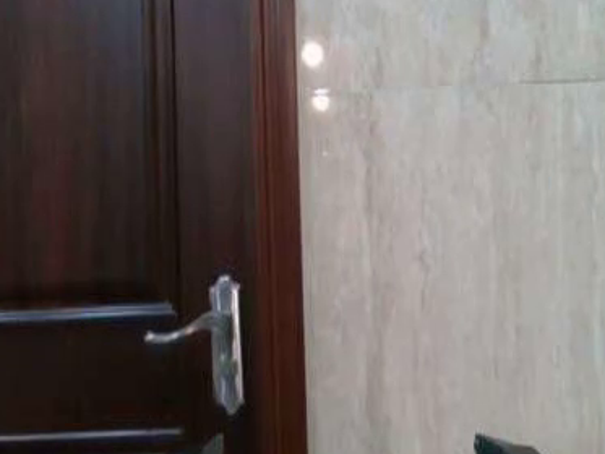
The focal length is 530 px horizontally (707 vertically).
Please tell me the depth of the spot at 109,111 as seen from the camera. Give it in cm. 80.2 cm
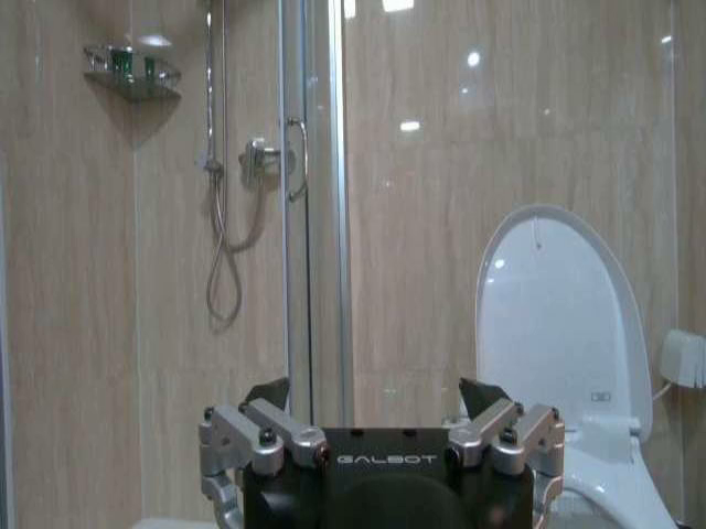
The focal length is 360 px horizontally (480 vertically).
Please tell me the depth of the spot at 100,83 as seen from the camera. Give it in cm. 127.0 cm
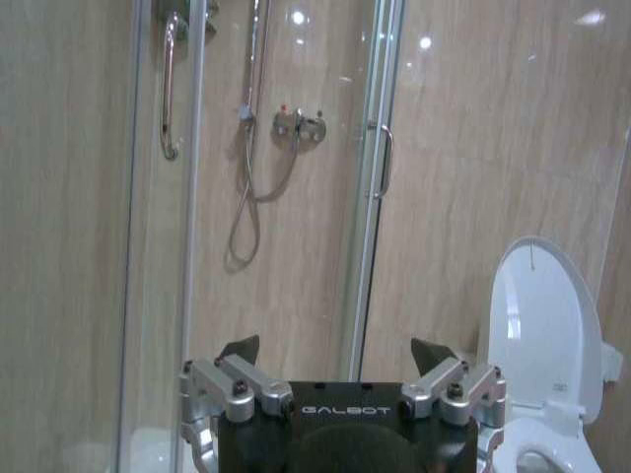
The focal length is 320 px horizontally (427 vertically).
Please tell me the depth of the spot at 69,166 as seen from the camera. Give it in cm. 82.9 cm
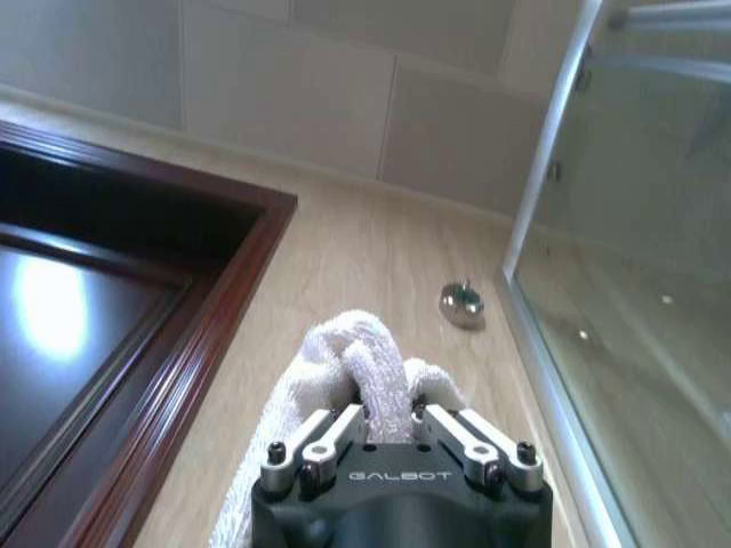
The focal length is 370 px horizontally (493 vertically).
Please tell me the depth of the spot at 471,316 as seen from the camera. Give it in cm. 75.3 cm
